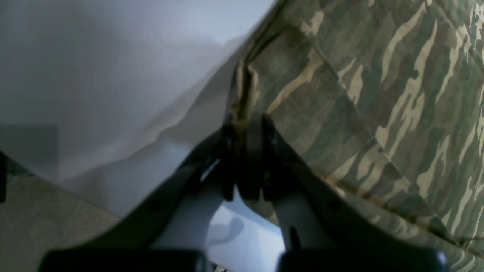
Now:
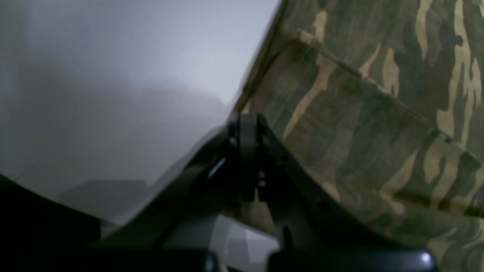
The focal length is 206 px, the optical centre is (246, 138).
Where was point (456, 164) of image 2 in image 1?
[381, 170]
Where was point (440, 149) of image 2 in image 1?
[373, 156]
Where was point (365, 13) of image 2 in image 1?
[352, 27]
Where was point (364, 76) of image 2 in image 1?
[340, 80]
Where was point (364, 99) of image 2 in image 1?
[334, 100]
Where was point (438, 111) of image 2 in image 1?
[379, 126]
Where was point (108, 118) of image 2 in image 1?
[74, 38]
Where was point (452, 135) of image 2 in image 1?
[383, 147]
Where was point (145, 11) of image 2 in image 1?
out of view
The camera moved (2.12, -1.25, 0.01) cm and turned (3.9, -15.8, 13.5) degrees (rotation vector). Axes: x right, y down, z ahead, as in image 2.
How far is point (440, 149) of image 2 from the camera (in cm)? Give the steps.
Match in image 1: (373, 156)
Lens distortion: small
Without the rotation = (373, 156) rotated by (-3.9, 15.8, -13.5) degrees = (474, 131)
Parallax in x = 474 − 440 = 34 px
Pixels from centre = 474 − 246 = 228 px
Depth = (focal length × move right − pixels from centre × move ahead) ÷ parallax = (206 × 2.12 − 228 × 0.01) ÷ 34 = (436.72 − 2.28) ÷ 34 = 434.44 ÷ 34 = 12.8 cm
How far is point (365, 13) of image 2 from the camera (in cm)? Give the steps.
Match in image 1: (352, 27)
Lens distortion: small
Without the rotation = (352, 27) rotated by (-3.9, 15.8, -13.5) degrees = (396, -5)
Parallax in x = 396 − 365 = 31 px
Pixels from centre = 396 − 246 = 150 px
Depth = (focal length × move right − pixels from centre × move ahead) ÷ parallax = (206 × 2.12 − 150 × 0.01) ÷ 31 = (436.72 − 1.5) ÷ 31 = 435.22 ÷ 31 = 14.0 cm
